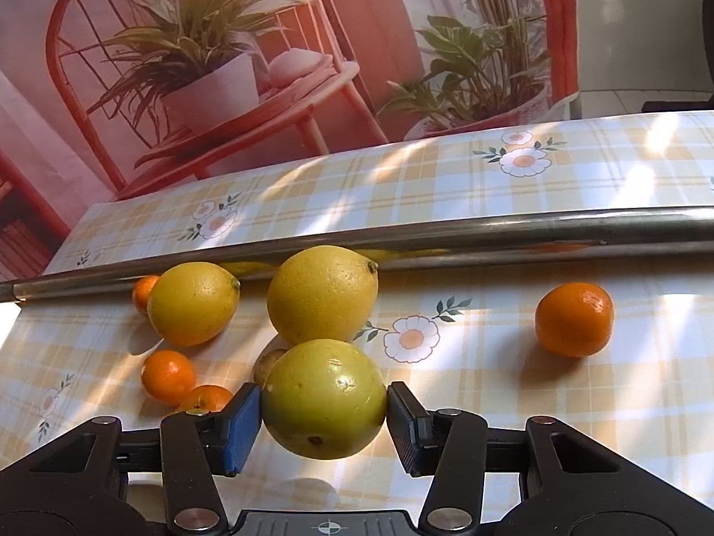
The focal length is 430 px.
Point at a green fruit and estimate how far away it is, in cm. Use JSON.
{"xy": [322, 398], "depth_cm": 12.0}
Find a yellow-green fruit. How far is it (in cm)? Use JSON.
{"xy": [322, 293], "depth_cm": 21.5}
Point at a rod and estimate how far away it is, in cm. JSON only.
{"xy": [645, 231], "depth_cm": 18.0}
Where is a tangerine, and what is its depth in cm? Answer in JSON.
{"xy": [575, 315], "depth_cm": 16.8}
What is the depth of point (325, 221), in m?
0.323
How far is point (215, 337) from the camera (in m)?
0.291
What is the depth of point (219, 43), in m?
0.509
